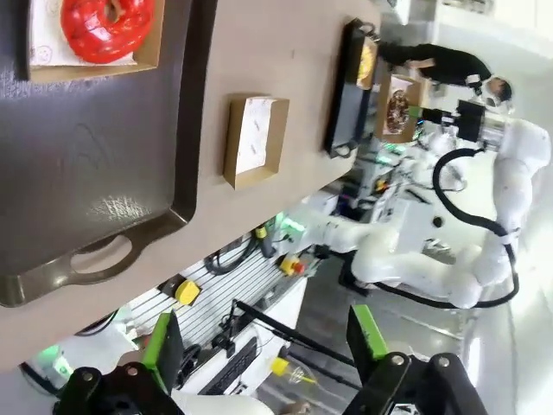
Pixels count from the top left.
The distance from the camera to the boxed red donut located at [108, 26] is 20.3 cm.
The image puts the empty paper-lined box located at [255, 141] at a depth of 54.0 cm.
The direct distance between the boxed red donut located at [108, 26] and the empty paper-lined box located at [255, 141] works out to 35.5 cm.
Of the pair the spot at [276, 220] and the spot at [357, 181], the one farther out is the spot at [357, 181].
The estimated depth of the spot at [93, 110] from the camera is 26.7 cm.
